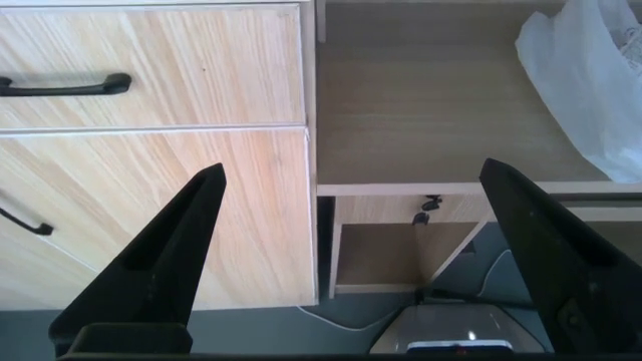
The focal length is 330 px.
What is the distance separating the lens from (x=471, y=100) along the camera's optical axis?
55.9 cm

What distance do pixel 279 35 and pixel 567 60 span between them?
1.596 ft

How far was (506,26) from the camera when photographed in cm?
69.3

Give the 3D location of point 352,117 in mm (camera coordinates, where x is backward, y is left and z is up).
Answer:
(-531, -48, 111)

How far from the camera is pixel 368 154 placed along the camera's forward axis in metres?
0.488

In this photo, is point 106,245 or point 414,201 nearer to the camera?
point 414,201

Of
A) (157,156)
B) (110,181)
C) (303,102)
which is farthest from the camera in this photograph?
(110,181)

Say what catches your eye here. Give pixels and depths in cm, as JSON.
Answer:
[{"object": "drawers", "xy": [150, 60], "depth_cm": 29.0}]

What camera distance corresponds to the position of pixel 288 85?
0.316 m

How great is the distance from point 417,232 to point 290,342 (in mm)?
513

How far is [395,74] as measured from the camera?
0.593 meters

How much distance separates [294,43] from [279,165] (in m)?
0.170

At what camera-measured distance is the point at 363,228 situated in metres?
1.086

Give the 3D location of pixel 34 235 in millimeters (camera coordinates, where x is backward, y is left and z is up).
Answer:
(-556, 481, -78)

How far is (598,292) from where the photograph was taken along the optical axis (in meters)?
0.076

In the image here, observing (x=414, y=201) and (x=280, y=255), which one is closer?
(x=414, y=201)

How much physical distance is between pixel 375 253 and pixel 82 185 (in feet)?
2.628

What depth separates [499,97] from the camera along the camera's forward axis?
565 millimetres
